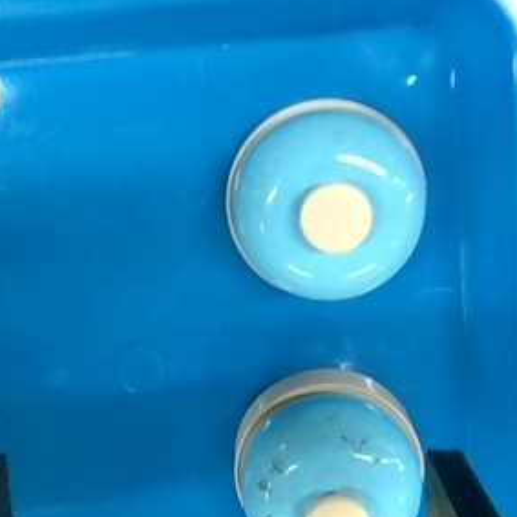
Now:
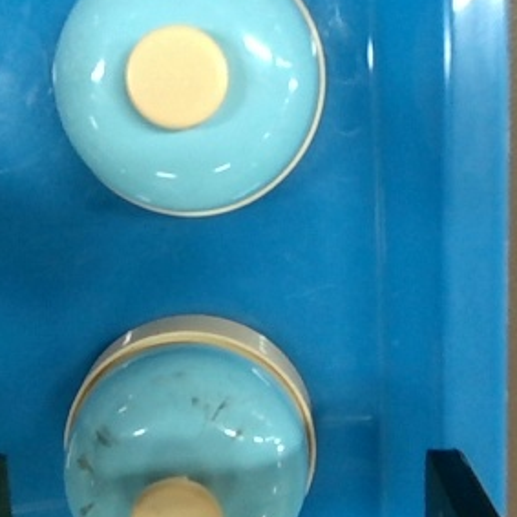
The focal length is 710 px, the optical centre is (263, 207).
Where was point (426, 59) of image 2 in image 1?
[504, 184]
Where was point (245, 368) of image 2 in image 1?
[374, 411]
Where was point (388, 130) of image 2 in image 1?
[471, 227]
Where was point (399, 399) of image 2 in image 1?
[484, 426]
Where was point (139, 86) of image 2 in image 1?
[310, 225]
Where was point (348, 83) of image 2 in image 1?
[439, 189]
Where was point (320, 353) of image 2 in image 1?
[421, 393]
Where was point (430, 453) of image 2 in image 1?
on the gripper
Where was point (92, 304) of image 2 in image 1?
[248, 362]
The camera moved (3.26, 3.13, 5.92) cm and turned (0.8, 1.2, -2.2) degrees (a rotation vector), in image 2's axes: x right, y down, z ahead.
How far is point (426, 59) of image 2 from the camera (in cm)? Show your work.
In image 1: (504, 184)
Lens distortion: small
Without the rotation = (504, 184) rotated by (-0.8, -1.2, 2.2) degrees = (488, 203)
Shift in y = 203 - 59 = 144 px
Pixels from centre = 203 - 207 = -4 px
Depth = (focal length × move down - pixels from centre × move ahead) / shift = (710 × 3.13 - (-4) × 5.92) / 144 = (2222.3 - (-23.68)) / 144 = 2245.98 / 144 = 15.6 cm
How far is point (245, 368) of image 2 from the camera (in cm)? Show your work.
In image 1: (374, 411)
Lens distortion: small
Without the rotation = (374, 411) rotated by (-0.8, -1.2, 2.2) degrees = (351, 425)
Shift in x = 351 - 245 = 106 px
Pixels from centre = 351 - 263 = 88 px
Depth = (focal length × move right - pixels from centre × move ahead) / shift = (710 × 3.26 - 88 × 5.92) / 106 = (2314.6 - 520.96) / 106 = 1793.64 / 106 = 16.9 cm
